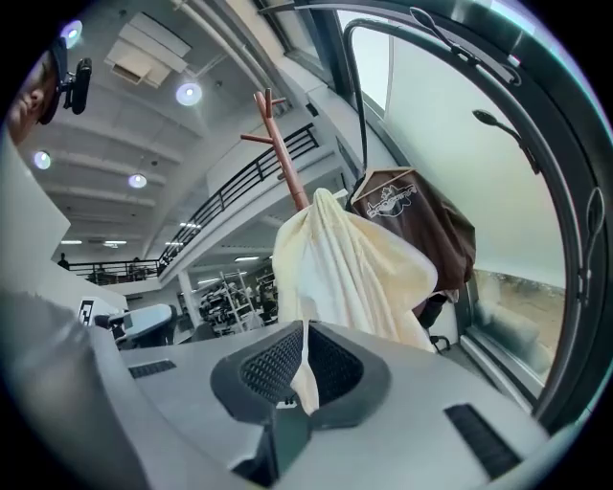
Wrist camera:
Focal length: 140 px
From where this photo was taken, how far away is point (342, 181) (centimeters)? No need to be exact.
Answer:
roughly 273 cm
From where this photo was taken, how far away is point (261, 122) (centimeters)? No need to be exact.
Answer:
roughly 292 cm
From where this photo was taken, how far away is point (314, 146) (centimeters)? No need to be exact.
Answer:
roughly 244 cm
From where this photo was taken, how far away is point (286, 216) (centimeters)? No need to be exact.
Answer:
roughly 396 cm
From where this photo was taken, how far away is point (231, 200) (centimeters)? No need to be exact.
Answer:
roughly 316 cm
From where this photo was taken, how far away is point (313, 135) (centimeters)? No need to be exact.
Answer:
roughly 243 cm
